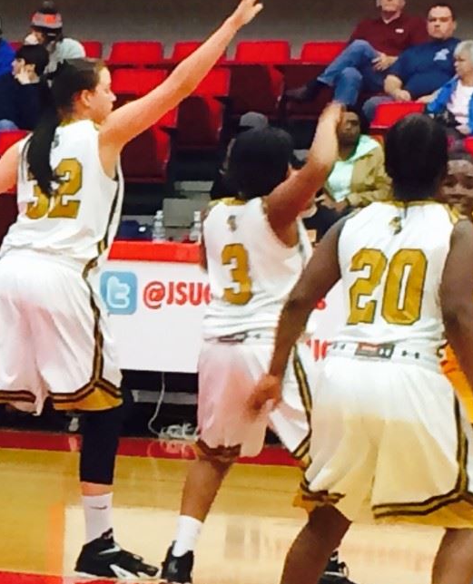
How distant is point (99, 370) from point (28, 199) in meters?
0.68

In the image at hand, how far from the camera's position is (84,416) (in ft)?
23.5

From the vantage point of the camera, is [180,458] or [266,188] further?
[180,458]

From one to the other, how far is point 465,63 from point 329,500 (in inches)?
326

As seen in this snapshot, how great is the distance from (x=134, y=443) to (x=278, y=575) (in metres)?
4.80

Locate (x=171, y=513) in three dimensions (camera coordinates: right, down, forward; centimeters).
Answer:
(-30, 103, 885)

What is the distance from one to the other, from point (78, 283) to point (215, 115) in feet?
26.6

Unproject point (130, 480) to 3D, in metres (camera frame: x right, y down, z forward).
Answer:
(-0.56, 1.00, 10.10)

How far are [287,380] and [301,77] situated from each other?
889 cm

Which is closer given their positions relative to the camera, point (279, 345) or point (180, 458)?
point (279, 345)

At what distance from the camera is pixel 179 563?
6720 millimetres

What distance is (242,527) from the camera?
8441 mm

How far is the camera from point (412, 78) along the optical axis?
46.7 feet

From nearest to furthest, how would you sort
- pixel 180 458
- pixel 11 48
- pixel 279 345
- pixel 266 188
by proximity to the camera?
pixel 279 345 < pixel 266 188 < pixel 180 458 < pixel 11 48

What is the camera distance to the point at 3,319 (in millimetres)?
6990

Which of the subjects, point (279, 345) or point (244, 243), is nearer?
point (279, 345)

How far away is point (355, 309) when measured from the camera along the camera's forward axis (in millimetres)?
5198

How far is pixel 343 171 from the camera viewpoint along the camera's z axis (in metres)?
11.6

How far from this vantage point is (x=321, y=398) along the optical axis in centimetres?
520

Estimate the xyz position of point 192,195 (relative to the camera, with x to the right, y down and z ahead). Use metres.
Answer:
(-0.34, -0.75, 14.71)

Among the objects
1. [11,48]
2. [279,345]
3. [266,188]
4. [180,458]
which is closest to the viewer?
[279,345]

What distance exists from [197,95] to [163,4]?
3372mm

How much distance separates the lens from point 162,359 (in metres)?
11.8
